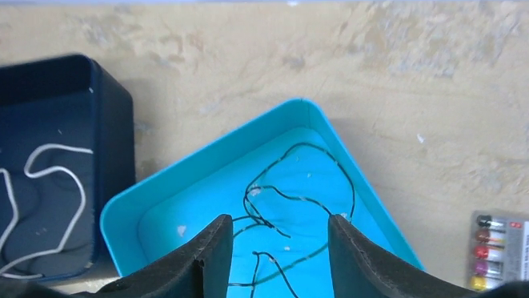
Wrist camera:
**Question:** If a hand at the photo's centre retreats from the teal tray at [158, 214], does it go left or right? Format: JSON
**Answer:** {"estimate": "right"}

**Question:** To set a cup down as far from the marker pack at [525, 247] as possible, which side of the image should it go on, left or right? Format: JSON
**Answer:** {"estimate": "left"}

